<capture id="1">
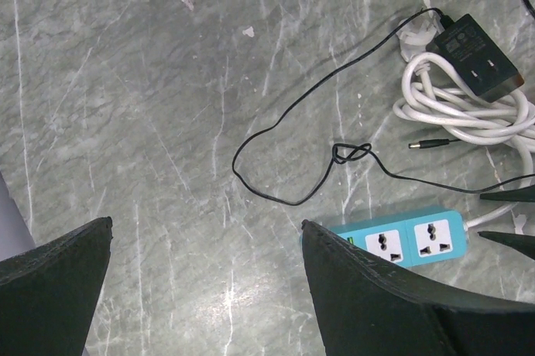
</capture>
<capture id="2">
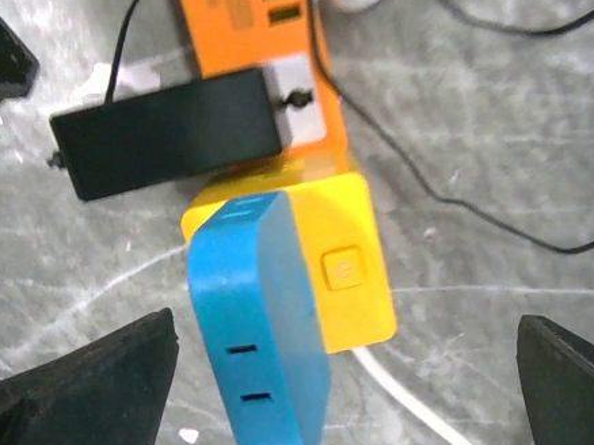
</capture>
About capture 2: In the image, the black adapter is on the left.
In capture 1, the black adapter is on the right.
